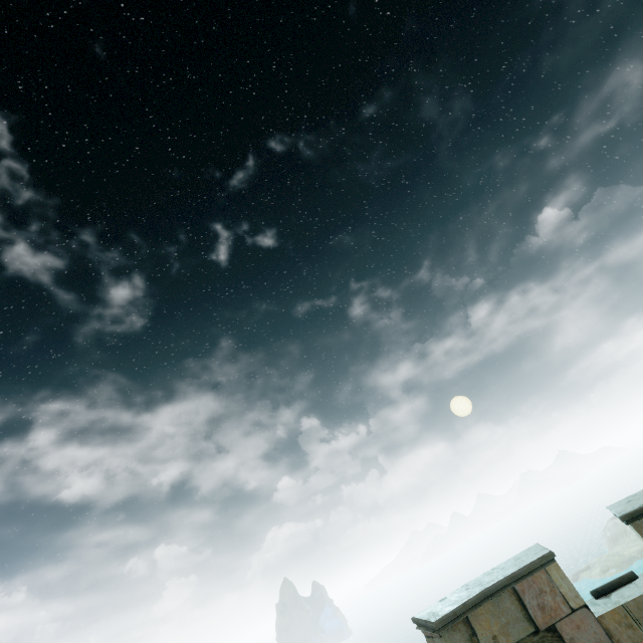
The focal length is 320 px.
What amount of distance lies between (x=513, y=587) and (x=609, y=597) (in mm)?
1525

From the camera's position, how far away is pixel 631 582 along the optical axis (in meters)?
5.27

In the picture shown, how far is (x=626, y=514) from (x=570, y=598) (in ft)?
5.30

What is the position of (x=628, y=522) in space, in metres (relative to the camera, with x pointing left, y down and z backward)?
(-5.01, 3.29, -5.25)

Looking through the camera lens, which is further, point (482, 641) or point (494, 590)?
point (494, 590)

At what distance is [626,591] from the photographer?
513 centimetres

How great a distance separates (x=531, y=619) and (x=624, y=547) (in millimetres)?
106895

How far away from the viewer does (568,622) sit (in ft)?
16.2

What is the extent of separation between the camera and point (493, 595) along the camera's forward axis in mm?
5242

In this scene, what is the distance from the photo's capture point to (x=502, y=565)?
19.0 ft

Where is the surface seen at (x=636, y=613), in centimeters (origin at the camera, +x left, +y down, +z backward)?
(-472, 438, -482)

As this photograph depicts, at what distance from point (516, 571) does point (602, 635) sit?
1.23m

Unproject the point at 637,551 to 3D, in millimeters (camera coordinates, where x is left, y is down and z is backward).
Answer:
(-65664, 47708, -66812)

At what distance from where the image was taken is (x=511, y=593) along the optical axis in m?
5.23

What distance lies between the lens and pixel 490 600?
205 inches

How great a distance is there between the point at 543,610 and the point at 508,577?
57 cm

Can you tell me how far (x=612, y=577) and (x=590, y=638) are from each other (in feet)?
302

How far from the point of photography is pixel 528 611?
5078 mm

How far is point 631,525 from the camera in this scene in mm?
5242

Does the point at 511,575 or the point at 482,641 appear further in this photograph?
the point at 511,575
